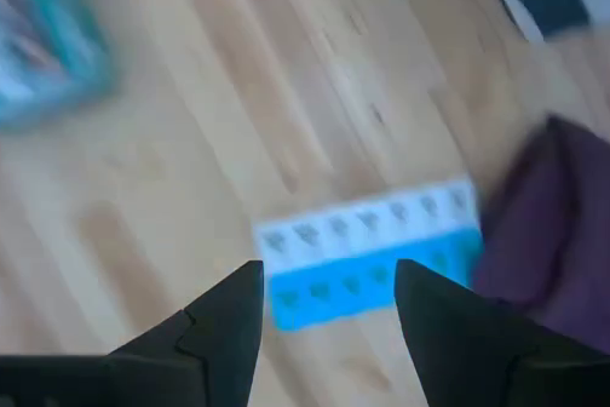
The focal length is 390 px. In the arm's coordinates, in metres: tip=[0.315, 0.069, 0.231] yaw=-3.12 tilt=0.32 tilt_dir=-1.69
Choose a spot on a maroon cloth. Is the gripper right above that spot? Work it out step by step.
Maroon cloth: pixel (577, 263)
Where the gripper would land: (292, 219)
Error right in the image ~ 0.212 m
Error up in the image ~ -0.030 m
Image right, in the arm's axes = (cos(yaw), sin(yaw)) = (cos(-3.12), sin(-3.12)) = (-1.000, -0.022)
Image up, in the arm's axes = (-sin(yaw), cos(yaw)) = (0.022, -1.000)
Move = error right * image right + error up * image up = 0.212 * (-1.000, -0.022) + (-0.030) * (0.022, -1.000) = (-0.213, 0.025) m
Goal = tip + move = (0.315, 0.069) + (-0.213, 0.025) = (0.102, 0.094) m
Distance to move = sqrt((-0.213)**2 + 0.025**2) = 0.214 m
Lined up (within 0.02 m)? 0.214 >= 0.02, so no
